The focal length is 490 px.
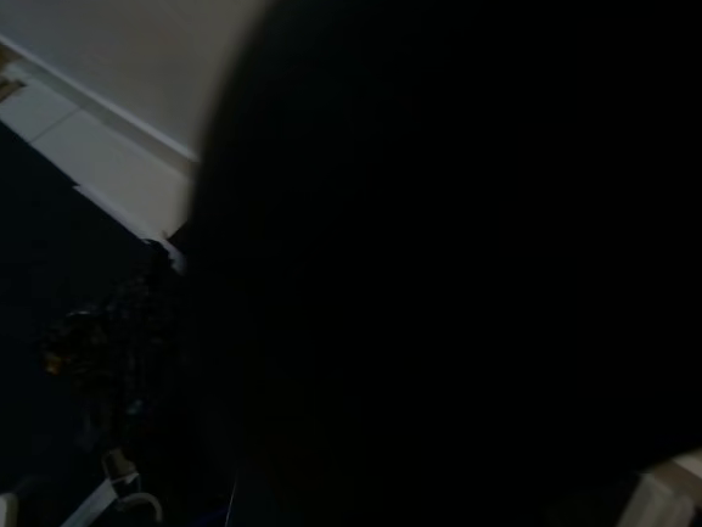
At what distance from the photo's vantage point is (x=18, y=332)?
872 millimetres

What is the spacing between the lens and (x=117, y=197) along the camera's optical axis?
102.7 cm

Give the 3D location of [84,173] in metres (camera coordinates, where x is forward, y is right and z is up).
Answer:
(1.079, -0.601, 0.203)

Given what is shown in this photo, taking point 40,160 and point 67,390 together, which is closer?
point 67,390

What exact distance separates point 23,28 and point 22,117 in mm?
229

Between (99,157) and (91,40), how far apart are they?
30.1 centimetres

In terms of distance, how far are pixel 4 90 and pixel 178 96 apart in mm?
803

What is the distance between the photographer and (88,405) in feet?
2.38

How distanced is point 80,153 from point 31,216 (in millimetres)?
187

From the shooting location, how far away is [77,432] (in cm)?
76.1

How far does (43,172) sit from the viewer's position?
3.584 feet

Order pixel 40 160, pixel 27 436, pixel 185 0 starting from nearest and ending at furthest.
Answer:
1. pixel 185 0
2. pixel 27 436
3. pixel 40 160

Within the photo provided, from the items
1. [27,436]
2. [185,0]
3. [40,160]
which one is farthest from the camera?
[40,160]

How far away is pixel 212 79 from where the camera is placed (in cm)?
69.8

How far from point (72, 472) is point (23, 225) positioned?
1.817 ft

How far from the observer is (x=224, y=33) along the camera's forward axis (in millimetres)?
596

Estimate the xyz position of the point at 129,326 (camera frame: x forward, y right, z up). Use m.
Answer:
(0.767, -0.352, -0.100)

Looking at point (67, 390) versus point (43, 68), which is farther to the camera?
point (43, 68)

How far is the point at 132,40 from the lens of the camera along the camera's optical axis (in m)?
0.77

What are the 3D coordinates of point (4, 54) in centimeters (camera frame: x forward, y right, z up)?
(132.3, -96.6, 58.3)

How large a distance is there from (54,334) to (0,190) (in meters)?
0.48

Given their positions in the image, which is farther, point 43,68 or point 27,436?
point 43,68

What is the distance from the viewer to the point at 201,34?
63.1cm
